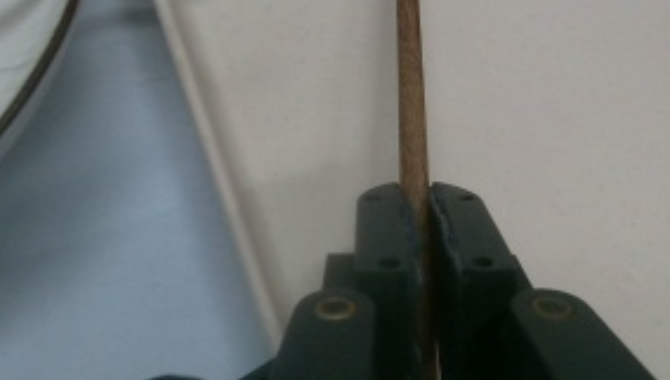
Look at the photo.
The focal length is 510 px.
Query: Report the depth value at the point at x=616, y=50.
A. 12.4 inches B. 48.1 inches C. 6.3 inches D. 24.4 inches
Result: C
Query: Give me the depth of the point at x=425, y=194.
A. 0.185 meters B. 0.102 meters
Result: B
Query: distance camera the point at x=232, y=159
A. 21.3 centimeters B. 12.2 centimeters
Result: B
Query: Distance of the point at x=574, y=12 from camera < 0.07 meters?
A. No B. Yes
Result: A
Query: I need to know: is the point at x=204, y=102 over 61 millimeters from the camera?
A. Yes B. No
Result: A
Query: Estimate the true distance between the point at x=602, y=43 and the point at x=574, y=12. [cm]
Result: 1.4 centimeters
